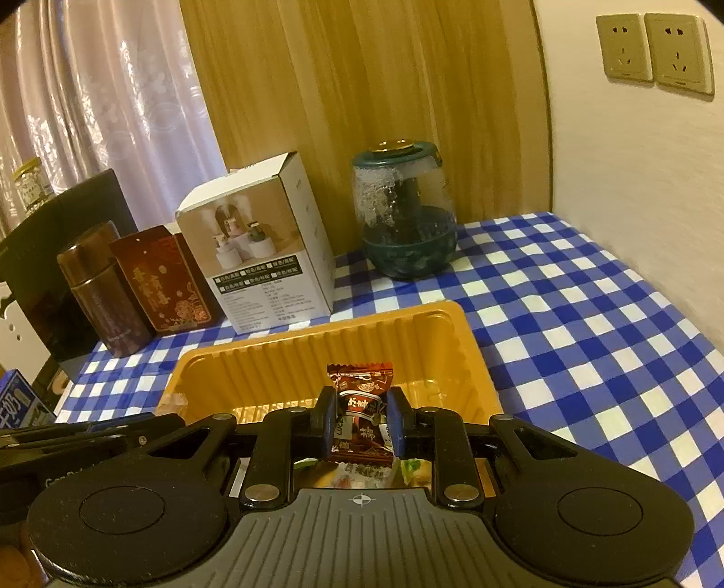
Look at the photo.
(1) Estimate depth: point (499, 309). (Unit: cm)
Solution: 35.6 centimetres
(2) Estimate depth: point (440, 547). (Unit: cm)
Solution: 4.1 centimetres
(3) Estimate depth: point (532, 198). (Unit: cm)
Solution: 52.0 centimetres
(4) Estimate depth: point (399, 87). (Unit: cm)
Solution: 41.0 centimetres
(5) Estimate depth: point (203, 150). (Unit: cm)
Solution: 116.2 centimetres
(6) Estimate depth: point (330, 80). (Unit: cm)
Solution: 39.5 centimetres
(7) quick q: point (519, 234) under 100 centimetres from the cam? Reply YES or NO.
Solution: YES
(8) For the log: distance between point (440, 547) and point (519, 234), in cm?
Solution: 51.5 centimetres
